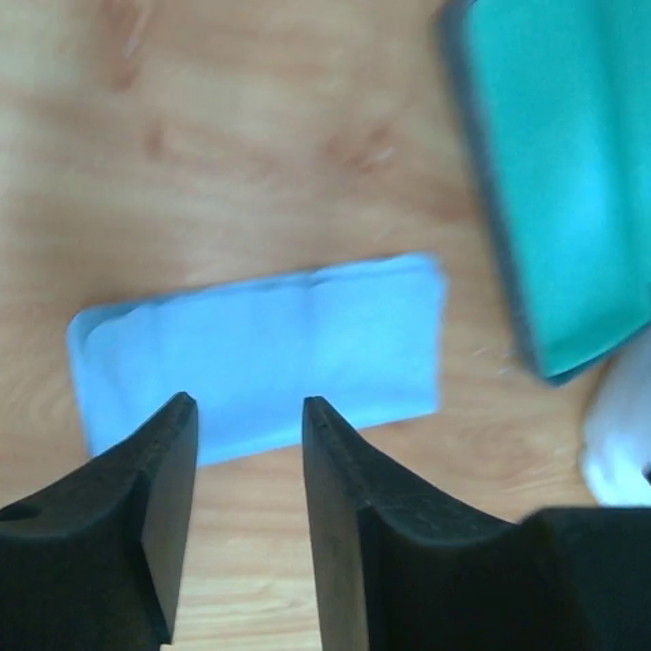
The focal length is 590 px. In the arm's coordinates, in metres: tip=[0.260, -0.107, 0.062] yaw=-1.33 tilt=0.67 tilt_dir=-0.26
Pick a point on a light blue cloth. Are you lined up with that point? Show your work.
Light blue cloth: pixel (266, 342)
Where the gripper would land, going straight down: (190, 336)
Gap right in the picture: about 0.028 m
Gap up in the picture: about -0.006 m
Picture right, in the arm's axes = (cos(yaw), sin(yaw)) = (cos(-1.33), sin(-1.33)) = (0.238, -0.971)
Picture up, in the arm's axes = (-sin(yaw), cos(yaw)) = (0.971, 0.238)
Move = gap right * picture right + gap up * picture up = 0.028 * (0.238, -0.971) + (-0.006) * (0.971, 0.238) = (0.001, -0.029) m
Target = tip + move = (0.260, -0.107) + (0.001, -0.029) = (0.261, -0.136) m
Length of the move = sqrt(0.001^2 + (-0.029)^2) = 0.029 m
Lined up (within 0.02 m)? 0.029 >= 0.02, so no
